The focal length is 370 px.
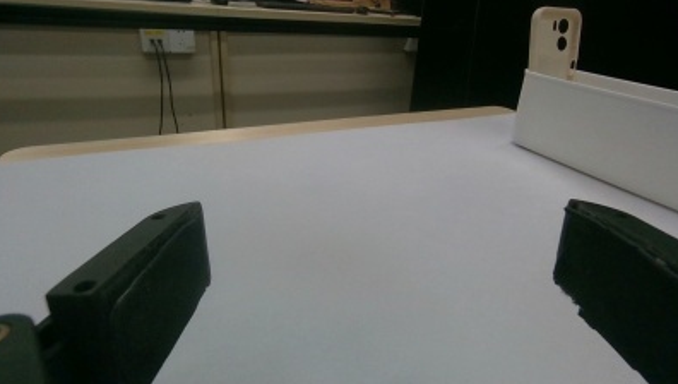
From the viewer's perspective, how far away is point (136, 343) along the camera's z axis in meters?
0.06

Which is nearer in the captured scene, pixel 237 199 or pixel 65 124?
pixel 237 199

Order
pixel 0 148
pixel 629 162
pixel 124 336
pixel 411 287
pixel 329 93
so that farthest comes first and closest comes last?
pixel 329 93 → pixel 0 148 → pixel 629 162 → pixel 411 287 → pixel 124 336

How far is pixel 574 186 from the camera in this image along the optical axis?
0.39m

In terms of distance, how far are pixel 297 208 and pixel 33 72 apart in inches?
49.98

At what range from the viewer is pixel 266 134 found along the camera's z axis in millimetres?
506

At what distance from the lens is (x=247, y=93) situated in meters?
1.51

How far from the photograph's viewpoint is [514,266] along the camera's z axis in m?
0.27

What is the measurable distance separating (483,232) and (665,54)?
96.5 centimetres

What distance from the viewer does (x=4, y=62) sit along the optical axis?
1090mm

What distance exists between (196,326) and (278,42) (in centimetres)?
144.8

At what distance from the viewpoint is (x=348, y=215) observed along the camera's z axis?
30.8cm

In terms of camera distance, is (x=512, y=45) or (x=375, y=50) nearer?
(x=512, y=45)

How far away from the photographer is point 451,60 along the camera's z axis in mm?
1424

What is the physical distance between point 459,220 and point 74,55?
4.365 ft

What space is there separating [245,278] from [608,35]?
47.26 inches

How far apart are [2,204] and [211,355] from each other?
216 millimetres

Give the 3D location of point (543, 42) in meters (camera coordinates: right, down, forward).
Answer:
(0.256, -0.188, 0.458)

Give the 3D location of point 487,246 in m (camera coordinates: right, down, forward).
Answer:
(0.115, 0.042, 0.285)

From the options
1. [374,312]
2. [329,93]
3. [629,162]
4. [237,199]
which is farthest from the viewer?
[329,93]

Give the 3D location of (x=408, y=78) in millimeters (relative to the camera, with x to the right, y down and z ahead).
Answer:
(354, -579, 1884)

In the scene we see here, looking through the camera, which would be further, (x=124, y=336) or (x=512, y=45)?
(x=512, y=45)

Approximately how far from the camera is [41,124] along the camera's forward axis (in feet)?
3.94
